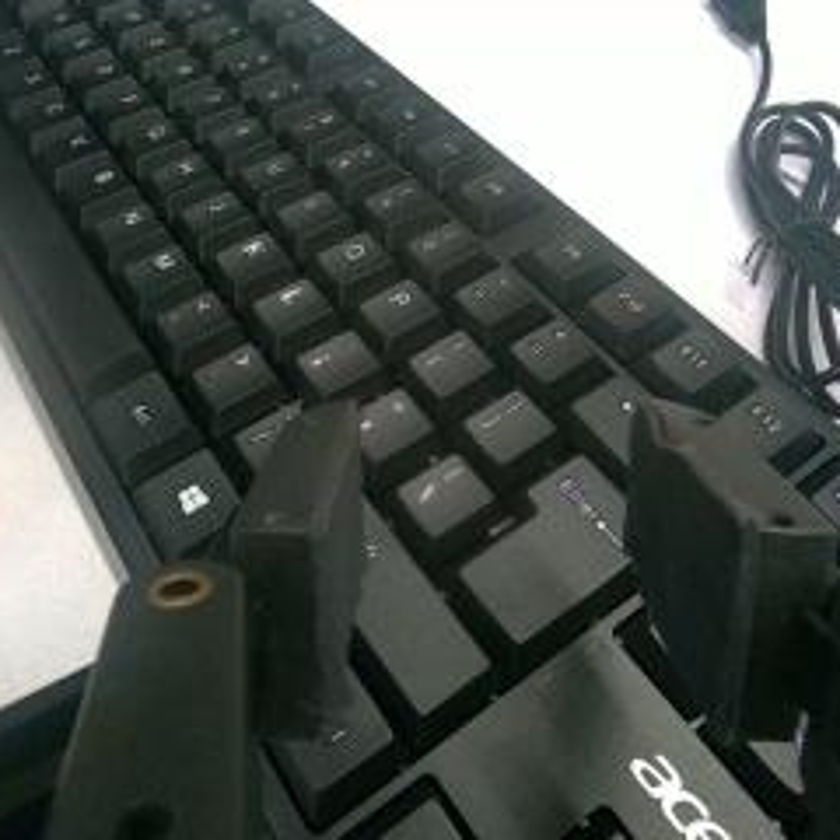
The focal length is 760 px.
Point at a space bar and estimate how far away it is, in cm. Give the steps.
Pixel: (92, 341)
Edge pixels: (12, 268), (73, 234)
Size in pixels = sqrt((73 - 12)**2 + (268 - 234)**2) = 70 px
True size ~ 1.6 cm
Depth = focal length * true size / size in pixels = 760 * 1.6 / 70 = 17.4 cm
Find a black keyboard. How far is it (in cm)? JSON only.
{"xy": [264, 246], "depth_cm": 17.7}
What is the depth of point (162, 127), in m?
0.205
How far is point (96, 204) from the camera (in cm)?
18.9
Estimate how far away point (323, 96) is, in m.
0.218
